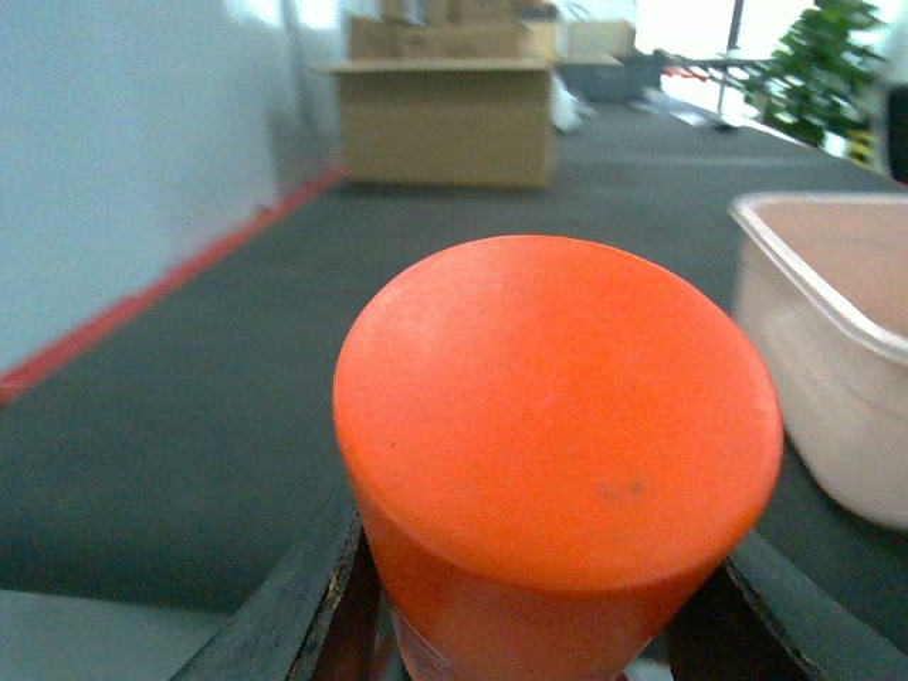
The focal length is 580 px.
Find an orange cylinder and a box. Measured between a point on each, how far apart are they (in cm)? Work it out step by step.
Orange cylinder: pixel (559, 424), depth ≈ 5.9 cm
Box: pixel (820, 305), depth ≈ 36.0 cm
Gap in the image plane ≈ 21.7 cm
Depth gap = 36.0 − 5.9 = 30.1 cm
Distance = √(gap in the image plane² + depth gap²) = √(21.7² + 30.1²) = 37.1 cm
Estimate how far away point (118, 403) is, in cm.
53.9
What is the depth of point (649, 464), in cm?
5.8
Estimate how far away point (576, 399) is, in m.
0.060
